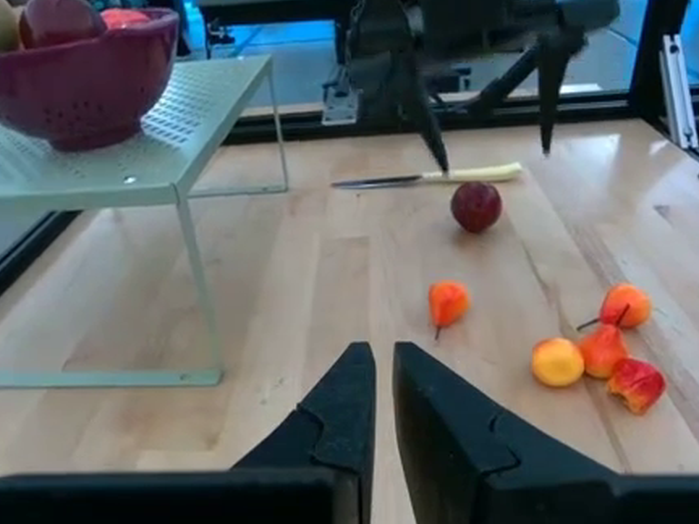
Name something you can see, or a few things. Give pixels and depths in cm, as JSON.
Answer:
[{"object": "purple bowl", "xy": [67, 94], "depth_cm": 29.6}]

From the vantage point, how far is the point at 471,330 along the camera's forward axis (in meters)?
0.39

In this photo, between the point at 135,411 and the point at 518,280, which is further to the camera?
the point at 518,280

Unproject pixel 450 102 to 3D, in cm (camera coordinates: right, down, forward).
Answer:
(14.7, -23.4, 77.7)

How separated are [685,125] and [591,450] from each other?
52.4 centimetres

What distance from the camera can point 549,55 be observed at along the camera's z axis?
1.172ft

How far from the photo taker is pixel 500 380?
349 mm

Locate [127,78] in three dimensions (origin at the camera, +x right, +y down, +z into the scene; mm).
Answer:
(-134, -110, 310)

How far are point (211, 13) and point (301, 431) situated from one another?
51.30 inches

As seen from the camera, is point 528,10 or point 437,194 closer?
point 528,10

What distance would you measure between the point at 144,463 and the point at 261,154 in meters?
0.49

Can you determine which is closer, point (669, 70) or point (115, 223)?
point (115, 223)

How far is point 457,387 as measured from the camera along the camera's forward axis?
0.08 metres

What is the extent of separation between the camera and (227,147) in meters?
0.76

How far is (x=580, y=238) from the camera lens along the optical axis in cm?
48.9

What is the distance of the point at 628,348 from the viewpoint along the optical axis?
365 mm

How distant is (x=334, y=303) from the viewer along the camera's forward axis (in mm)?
432

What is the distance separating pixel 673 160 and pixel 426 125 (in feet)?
1.24
